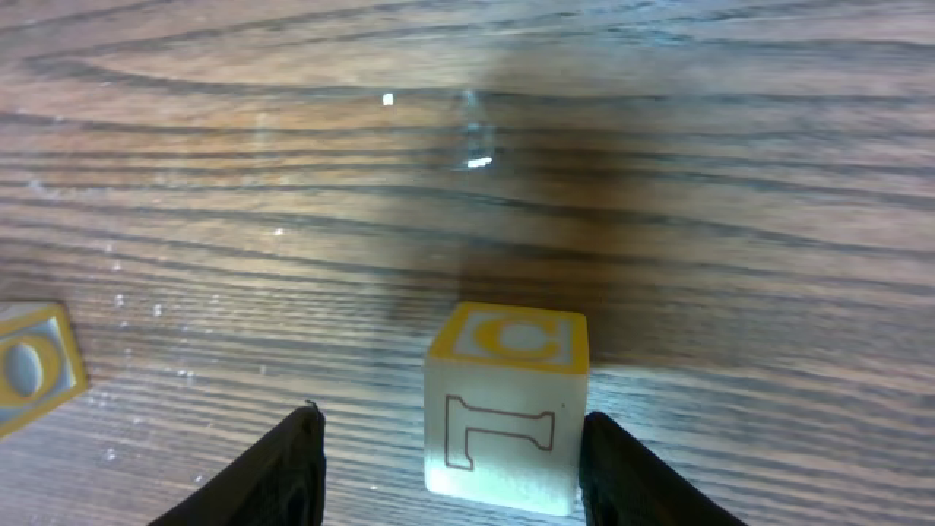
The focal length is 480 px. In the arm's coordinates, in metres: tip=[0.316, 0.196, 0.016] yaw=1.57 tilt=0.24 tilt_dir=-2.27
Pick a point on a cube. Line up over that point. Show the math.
Cube: pixel (507, 351)
Where the gripper would land: (462, 434)
Error right in the picture: about 0.008 m
Error up in the picture: about 0.018 m
Picture right, in the arm's axes = (cos(yaw), sin(yaw)) = (cos(1.57), sin(1.57)) = (0.001, 1.000)
Picture up, in the arm's axes = (-sin(yaw), cos(yaw)) = (-1.000, 0.001)
Move = error right * picture right + error up * picture up = 0.008 * (0.001, 1.000) + 0.018 * (-1.000, 0.001) = (-0.018, 0.008) m
New position = tip + move = (0.316, 0.196) + (-0.018, 0.008) = (0.298, 0.204) m
Length of the move = sqrt((-0.018)^2 + 0.008^2) = 0.01970 m
Lined up to begin with (within 0.02 m)? 0.01970 < 0.02, so yes
